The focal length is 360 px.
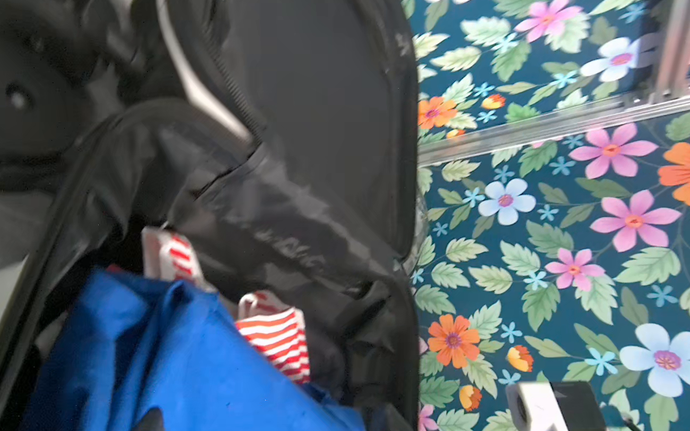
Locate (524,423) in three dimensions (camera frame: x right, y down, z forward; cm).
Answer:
(12.0, 13.5, 27.2)

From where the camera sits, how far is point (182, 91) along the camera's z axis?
17.9 centimetres

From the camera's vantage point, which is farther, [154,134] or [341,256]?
[341,256]

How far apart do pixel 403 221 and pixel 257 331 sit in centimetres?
23.6

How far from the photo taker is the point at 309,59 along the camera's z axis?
31.9 cm

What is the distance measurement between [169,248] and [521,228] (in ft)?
2.151

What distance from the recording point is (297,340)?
0.320m

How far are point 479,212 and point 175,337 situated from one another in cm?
68.2

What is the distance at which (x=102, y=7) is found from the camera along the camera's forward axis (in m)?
0.178

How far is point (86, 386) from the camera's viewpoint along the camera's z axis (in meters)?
0.132

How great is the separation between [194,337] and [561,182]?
70.7 centimetres

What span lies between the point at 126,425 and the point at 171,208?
4.83 inches

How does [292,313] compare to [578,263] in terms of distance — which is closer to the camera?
[292,313]

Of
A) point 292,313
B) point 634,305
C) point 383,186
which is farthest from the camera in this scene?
point 634,305

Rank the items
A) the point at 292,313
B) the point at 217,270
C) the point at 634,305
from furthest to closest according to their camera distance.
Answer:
the point at 634,305, the point at 292,313, the point at 217,270

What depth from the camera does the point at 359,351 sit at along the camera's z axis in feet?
1.272

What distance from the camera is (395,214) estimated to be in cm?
44.1

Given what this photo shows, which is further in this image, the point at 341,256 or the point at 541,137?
the point at 541,137

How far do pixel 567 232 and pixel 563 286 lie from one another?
0.086m

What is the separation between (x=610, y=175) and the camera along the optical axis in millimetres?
689

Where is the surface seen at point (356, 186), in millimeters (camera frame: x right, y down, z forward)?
(7, -26, 364)

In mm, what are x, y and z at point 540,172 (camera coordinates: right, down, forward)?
(346, -72, 735)

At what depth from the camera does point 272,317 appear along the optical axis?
285 mm
